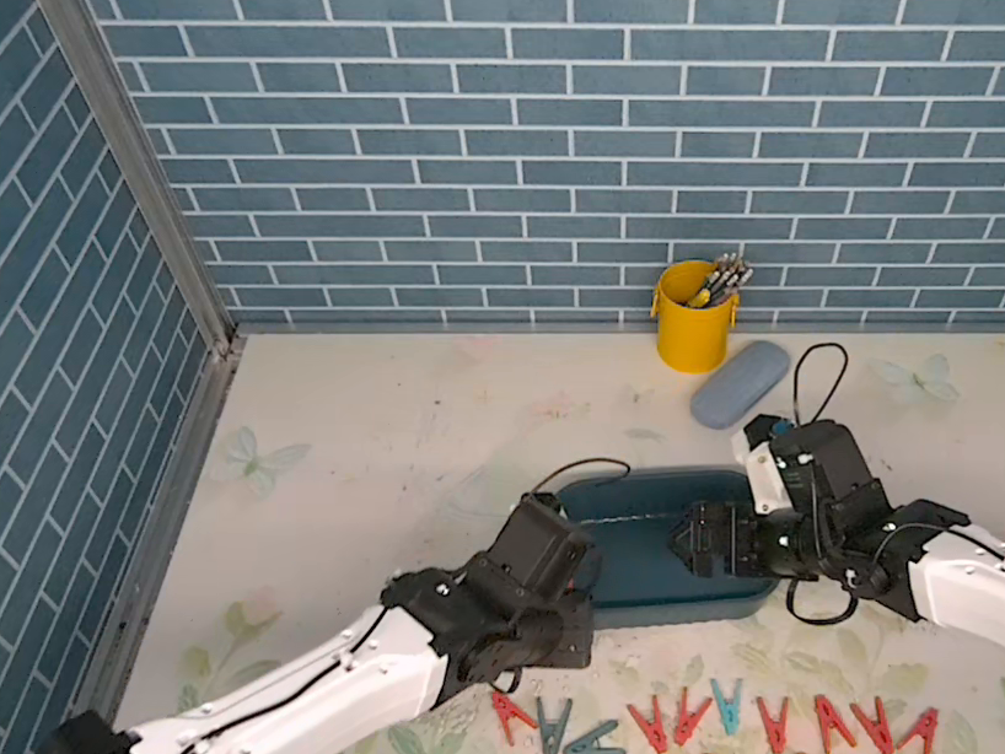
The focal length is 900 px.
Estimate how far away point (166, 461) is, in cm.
114.3
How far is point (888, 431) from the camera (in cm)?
113.5
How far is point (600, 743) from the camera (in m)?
0.87
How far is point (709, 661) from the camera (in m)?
0.93
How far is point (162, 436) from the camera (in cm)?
113.4
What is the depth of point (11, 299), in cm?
84.1
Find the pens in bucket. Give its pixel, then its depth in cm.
(730, 273), 105.9 cm
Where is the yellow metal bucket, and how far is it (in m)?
(692, 339), 1.160 m
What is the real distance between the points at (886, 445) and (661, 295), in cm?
33.5
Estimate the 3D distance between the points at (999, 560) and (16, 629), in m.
0.86
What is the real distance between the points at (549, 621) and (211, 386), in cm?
72.2
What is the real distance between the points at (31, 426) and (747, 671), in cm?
74.1
